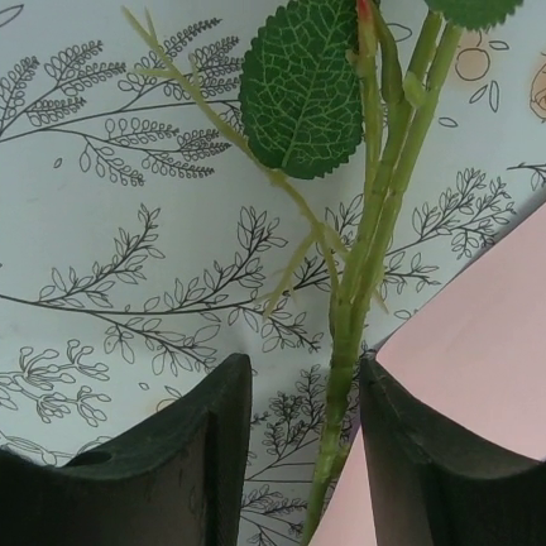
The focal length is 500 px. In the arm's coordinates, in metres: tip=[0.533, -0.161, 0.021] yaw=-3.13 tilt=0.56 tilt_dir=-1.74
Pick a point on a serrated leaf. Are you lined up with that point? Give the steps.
Serrated leaf: pixel (305, 89)
Where the gripper would land: (302, 361)
Offset right in the image ≈ -0.001 m
Offset up in the image ≈ 0.075 m
Image right, in the arm's axes = (cos(yaw), sin(yaw)) = (cos(-3.13), sin(-3.13)) = (-1.000, -0.012)
Image up, in the arm's axes = (-sin(yaw), cos(yaw)) = (0.012, -1.000)
Move = offset right × image right + offset up × image up = -0.001 × (-1.000, -0.012) + 0.075 × (0.012, -1.000) = (0.002, -0.075) m
New position = tip + move = (0.533, -0.161) + (0.002, -0.075) = (0.535, -0.236) m
Distance to move = √(0.002² + (-0.075)²) = 0.075 m
Lined up (within 0.02 m)? 0.075 ≥ 0.02, so no
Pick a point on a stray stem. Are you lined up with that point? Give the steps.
Stray stem: pixel (340, 379)
Where the gripper would land: (302, 361)
Offset right in the image ≈ 0.011 m
Offset up in the image ≈ -0.004 m
Image right, in the arm's axes = (cos(yaw), sin(yaw)) = (cos(-3.13), sin(-3.13)) = (-1.000, -0.012)
Image up, in the arm's axes = (-sin(yaw), cos(yaw)) = (0.012, -1.000)
Move = offset right × image right + offset up × image up = 0.011 × (-1.000, -0.012) + (-0.004) × (0.012, -1.000) = (-0.011, 0.004) m
New position = tip + move = (0.533, -0.161) + (-0.011, 0.004) = (0.522, -0.157) m
Distance to move = √((-0.011)² + 0.004²) = 0.012 m
Lined up (within 0.02 m)? 0.012 < 0.02, so yes
